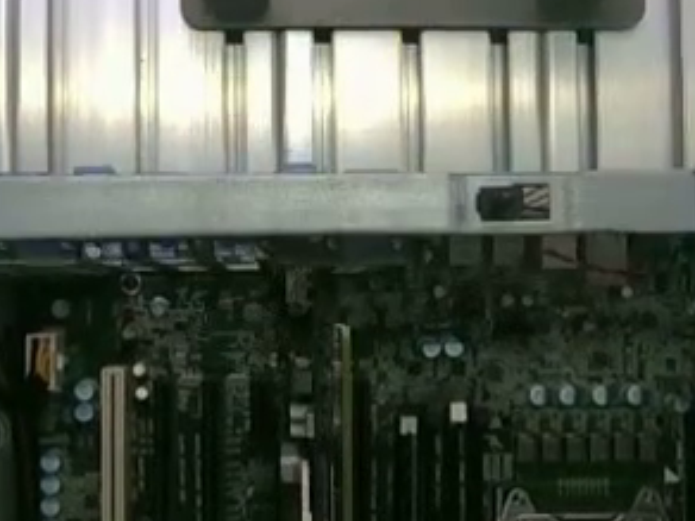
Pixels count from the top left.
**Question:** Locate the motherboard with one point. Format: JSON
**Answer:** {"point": [484, 407]}

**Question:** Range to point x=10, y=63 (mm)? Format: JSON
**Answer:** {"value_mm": 414}

